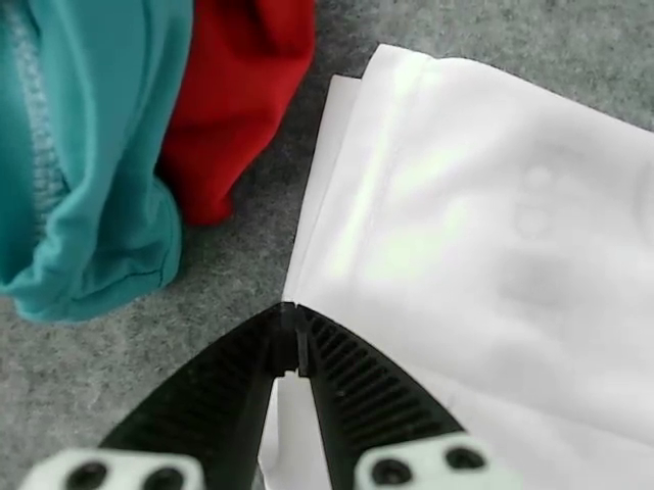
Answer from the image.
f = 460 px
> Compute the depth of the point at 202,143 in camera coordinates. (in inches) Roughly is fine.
around 6 in
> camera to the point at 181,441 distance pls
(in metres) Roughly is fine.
around 0.08 m
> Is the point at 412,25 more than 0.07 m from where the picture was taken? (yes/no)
yes
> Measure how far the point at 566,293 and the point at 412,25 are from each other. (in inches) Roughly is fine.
around 5 in
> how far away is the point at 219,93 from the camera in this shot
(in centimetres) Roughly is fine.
around 14 cm
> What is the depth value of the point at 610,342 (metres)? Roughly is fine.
around 0.16 m
